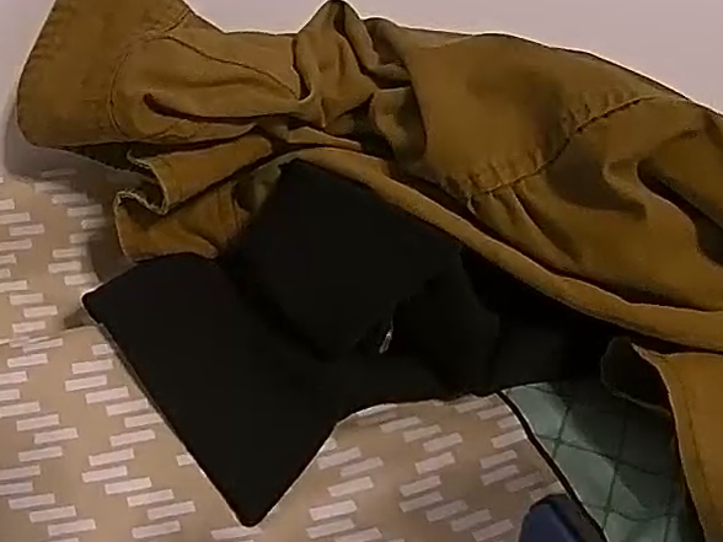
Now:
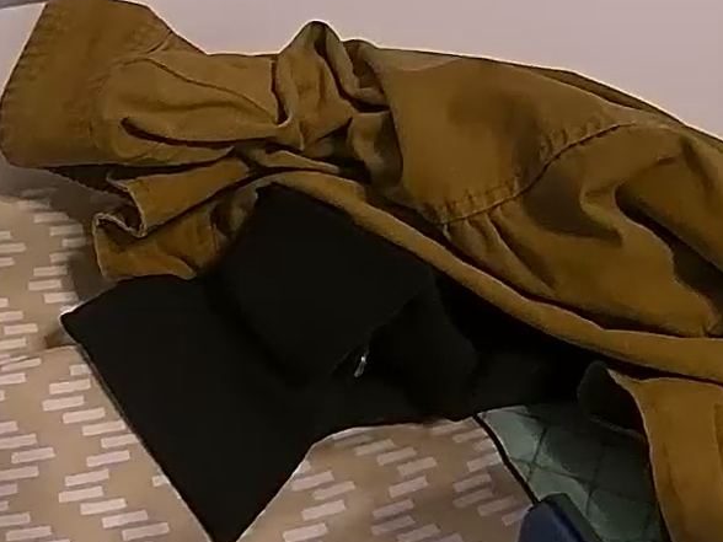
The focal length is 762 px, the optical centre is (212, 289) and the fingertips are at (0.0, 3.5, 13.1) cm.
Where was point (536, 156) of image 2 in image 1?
[558, 129]
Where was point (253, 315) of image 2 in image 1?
[277, 292]
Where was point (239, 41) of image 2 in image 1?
[258, 19]
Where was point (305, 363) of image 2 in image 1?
[329, 339]
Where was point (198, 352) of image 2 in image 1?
[221, 329]
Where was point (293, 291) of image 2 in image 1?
[317, 267]
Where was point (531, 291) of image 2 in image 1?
[556, 265]
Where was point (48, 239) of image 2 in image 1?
[67, 220]
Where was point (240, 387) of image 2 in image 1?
[264, 365]
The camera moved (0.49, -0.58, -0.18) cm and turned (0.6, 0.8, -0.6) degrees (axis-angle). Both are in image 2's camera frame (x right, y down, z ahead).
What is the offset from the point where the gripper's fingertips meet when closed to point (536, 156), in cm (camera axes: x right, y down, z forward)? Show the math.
Same point in image 1: (558, 129)
Lens distortion: too large to triangulate
Depth by eye ≈ 25.3 cm
Right of the camera ≈ 11.7 cm
Down from the camera ≈ -4.8 cm
Offset = (right, down, depth) - fingertips = (11.7, -4.8, 25.3) - (0.0, 3.5, 13.1) = (11.7, -8.3, 12.2) cm
If I closed now, would that point be between the fingertips? no
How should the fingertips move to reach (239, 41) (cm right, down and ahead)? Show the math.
Same point in image 1: (258, 19)
Lens distortion: too large to triangulate
Depth by eye ≈ 32.6 cm
Right of the camera ≈ 1.2 cm
Down from the camera ≈ -11.1 cm
Offset = (right, down, depth) - fingertips = (1.2, -11.1, 32.6) - (0.0, 3.5, 13.1) = (1.2, -14.6, 19.5) cm
If I closed now, would that point be between the fingertips? no
